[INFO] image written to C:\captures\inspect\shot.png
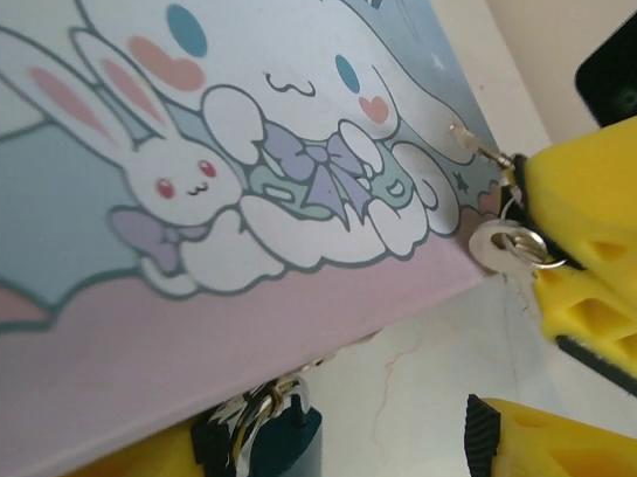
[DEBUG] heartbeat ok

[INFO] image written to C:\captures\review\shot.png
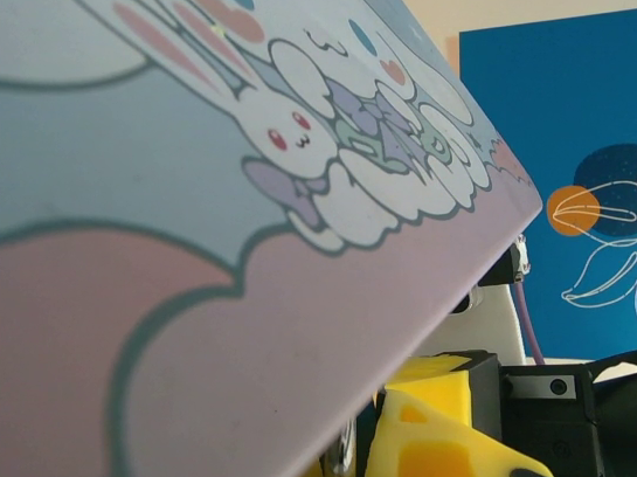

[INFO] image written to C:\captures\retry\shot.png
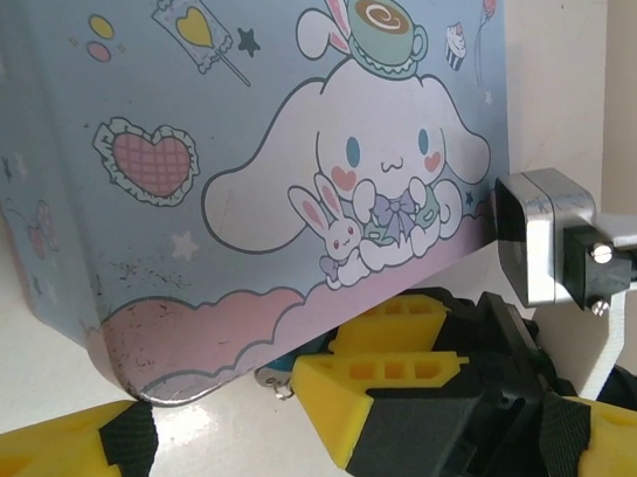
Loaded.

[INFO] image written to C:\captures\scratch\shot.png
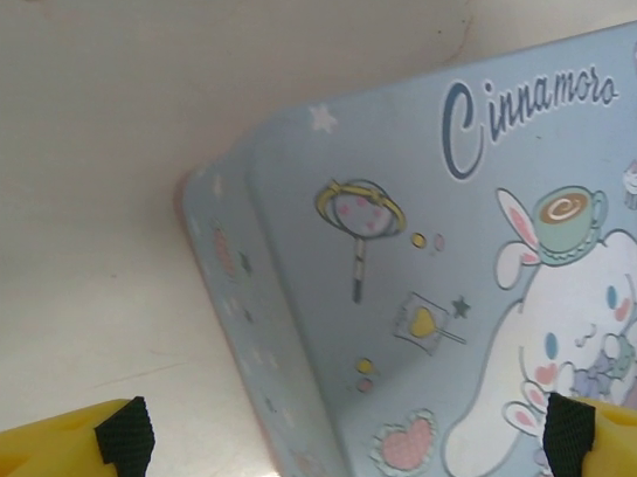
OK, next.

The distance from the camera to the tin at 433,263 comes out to 4 in.
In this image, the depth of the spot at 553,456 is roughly 3 in.
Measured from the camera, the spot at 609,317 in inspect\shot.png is 4 in away.
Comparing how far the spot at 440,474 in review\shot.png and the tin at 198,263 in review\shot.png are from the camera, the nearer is the tin at 198,263 in review\shot.png.
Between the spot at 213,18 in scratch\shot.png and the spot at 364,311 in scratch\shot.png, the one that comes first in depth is the spot at 364,311 in scratch\shot.png.
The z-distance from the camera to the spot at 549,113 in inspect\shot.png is 21 in.
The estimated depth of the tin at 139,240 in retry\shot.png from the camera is 3 in.
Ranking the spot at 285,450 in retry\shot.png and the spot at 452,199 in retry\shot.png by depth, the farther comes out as the spot at 285,450 in retry\shot.png.
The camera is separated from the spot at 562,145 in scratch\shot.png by 5 in.
